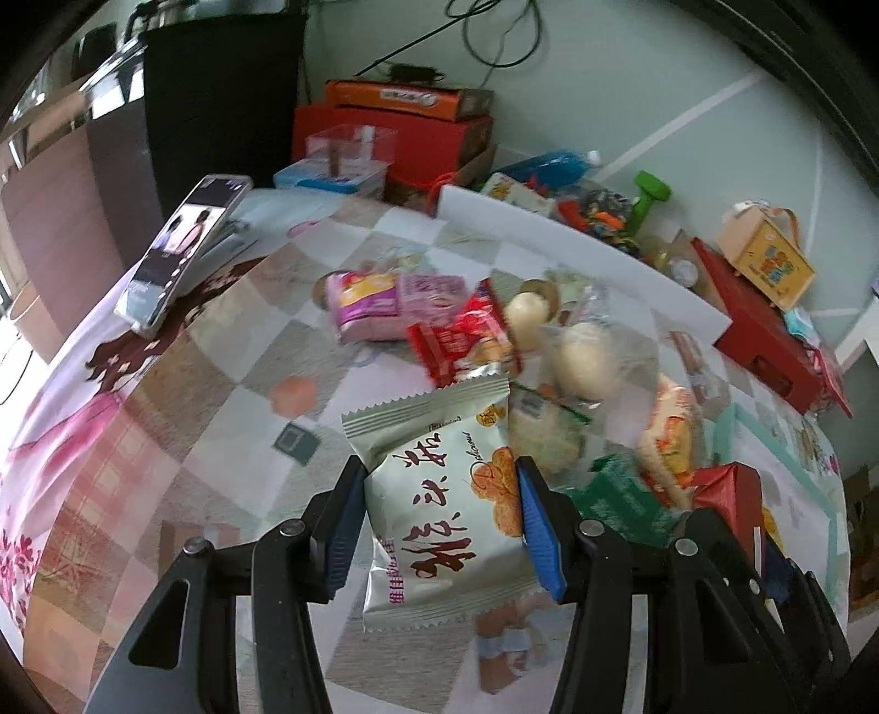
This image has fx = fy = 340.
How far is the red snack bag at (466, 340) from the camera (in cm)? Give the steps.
Real size ~ 5.4 cm
Endpoints: (421, 359), (506, 324)
Apparent size = sqrt((506 - 421)**2 + (359 - 324)**2) = 92 px
Depth = focal length * real size / apparent size = 340 * 5.4 / 92 = 20.0 cm
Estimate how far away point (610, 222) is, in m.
0.470
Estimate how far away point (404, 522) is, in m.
0.100
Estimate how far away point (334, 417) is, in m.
0.195
